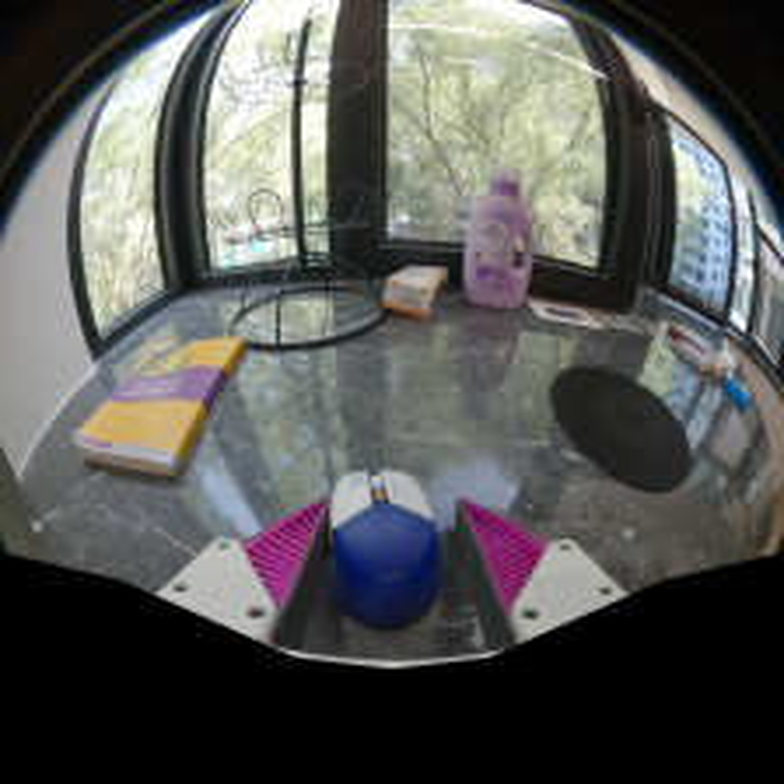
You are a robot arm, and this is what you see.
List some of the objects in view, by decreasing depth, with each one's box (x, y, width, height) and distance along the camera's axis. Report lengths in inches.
1. white card: [528, 298, 74, 31]; 20.6 in
2. white and orange box: [385, 266, 63, 52]; 17.6 in
3. purple detergent bottle: [462, 164, 70, 144]; 17.0 in
4. black round mat: [550, 368, 140, 126]; 10.5 in
5. yellow book: [74, 340, 171, 136]; 9.3 in

